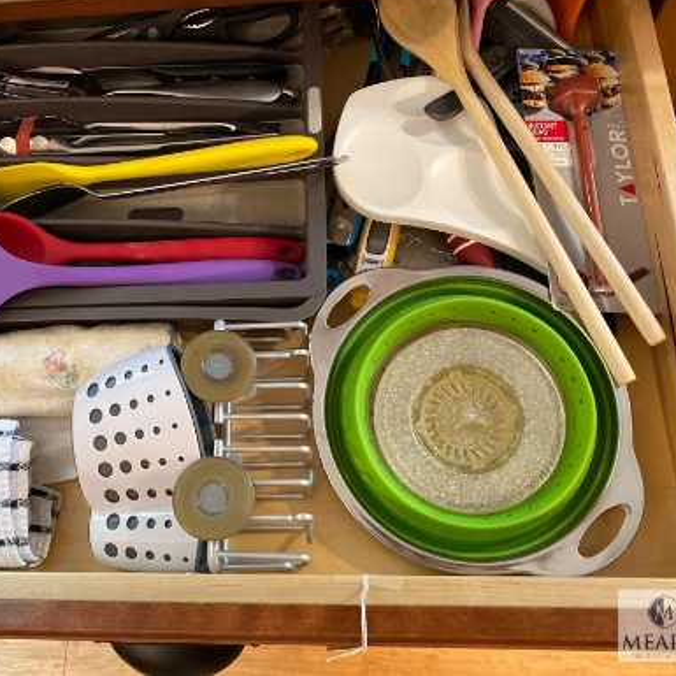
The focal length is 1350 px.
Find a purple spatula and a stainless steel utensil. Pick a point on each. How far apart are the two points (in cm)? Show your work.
Purple spatula: at (9, 276), depth ≈ 101.1 cm
Stainless steel utensil: at (78, 192), depth ≈ 106.2 cm
Difference in the image plane ≈ 8.1 cm
Depth difference = 106.2 - 101.1 = 5.1 cm
Straight-line distance = sqrt(difference in the image plane^2 + depth difference^2) = sqrt(8.1^2 + 5.1^2) = 9.6 cm
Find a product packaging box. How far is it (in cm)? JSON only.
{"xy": [589, 165], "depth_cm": 101.9}
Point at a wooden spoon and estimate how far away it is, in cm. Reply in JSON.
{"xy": [443, 57], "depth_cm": 103.4}
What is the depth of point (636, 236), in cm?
100.4
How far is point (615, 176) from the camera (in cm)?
102.1
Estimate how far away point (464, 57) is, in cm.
103.9
